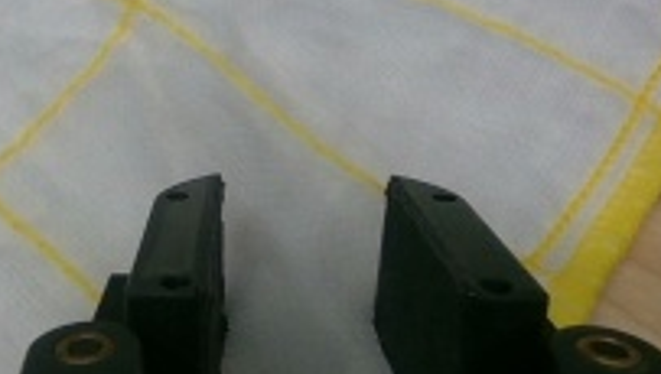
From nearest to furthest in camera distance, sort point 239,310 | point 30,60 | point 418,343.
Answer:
1. point 418,343
2. point 239,310
3. point 30,60

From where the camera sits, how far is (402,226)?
8.8 cm

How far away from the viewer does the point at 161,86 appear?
13.1 centimetres

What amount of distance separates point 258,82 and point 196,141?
18 millimetres

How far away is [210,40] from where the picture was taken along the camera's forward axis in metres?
0.138

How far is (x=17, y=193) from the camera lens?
116 mm

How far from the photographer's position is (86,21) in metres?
0.138

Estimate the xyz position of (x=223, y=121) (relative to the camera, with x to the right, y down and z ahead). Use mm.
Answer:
(-20, -12, 128)

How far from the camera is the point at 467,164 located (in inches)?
5.10

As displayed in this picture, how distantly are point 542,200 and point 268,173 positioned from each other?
4.7cm

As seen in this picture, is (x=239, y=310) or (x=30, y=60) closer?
(x=239, y=310)

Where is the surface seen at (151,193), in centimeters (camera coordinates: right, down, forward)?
(-3.1, 0.1, 11.9)

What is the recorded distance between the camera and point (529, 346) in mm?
73

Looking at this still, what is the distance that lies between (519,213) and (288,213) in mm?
39

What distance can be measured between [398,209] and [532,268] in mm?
40

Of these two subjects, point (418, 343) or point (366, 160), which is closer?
point (418, 343)

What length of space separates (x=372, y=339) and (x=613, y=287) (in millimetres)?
41

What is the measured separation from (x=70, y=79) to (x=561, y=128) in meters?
0.092

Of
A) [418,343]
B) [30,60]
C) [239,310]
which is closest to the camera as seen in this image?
[418,343]

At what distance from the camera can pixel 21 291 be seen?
107 millimetres

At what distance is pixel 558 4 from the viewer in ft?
0.505

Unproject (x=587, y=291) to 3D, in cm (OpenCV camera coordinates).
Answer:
(4.1, 1.7, 12.0)
